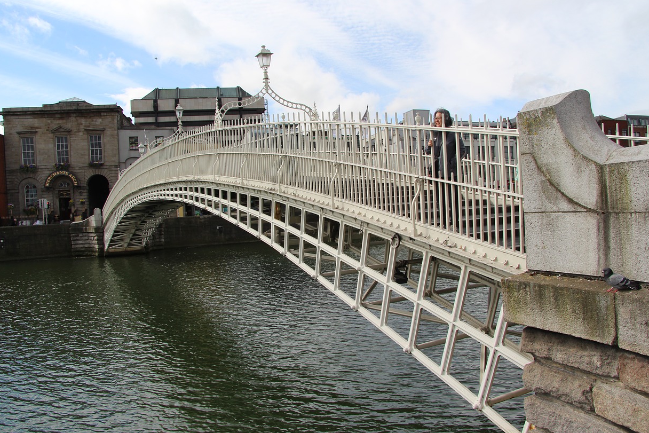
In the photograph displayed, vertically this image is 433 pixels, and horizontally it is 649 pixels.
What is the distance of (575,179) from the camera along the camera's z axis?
376 cm

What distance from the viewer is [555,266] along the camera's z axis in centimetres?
397

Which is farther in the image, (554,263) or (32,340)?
(32,340)

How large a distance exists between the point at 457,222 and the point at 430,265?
0.68 m

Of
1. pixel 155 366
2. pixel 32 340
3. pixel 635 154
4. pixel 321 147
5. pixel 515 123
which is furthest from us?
pixel 32 340

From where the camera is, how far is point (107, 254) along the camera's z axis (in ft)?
104

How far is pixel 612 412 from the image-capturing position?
353cm

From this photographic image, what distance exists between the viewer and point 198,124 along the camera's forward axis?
228 feet

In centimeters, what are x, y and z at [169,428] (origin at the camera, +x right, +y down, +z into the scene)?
(-246, 336, 858)

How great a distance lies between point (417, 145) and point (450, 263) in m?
1.48

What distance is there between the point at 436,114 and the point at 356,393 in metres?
5.19

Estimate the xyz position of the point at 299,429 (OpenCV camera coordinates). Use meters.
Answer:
(-0.38, 3.23, 8.23)

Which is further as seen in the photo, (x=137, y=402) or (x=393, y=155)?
(x=137, y=402)

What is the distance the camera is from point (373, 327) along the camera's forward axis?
13065 millimetres

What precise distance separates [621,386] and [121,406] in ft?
27.9

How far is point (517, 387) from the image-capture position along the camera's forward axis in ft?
29.4

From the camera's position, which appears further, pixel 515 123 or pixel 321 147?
pixel 321 147

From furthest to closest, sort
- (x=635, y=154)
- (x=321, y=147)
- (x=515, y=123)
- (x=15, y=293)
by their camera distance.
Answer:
(x=15, y=293)
(x=321, y=147)
(x=515, y=123)
(x=635, y=154)

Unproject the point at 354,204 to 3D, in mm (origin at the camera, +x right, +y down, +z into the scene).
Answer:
(459, -187, 8260)

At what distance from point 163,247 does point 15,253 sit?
833cm

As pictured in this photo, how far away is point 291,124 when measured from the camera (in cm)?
1051

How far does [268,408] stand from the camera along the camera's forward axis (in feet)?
29.8

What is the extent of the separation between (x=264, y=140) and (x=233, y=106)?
456 centimetres
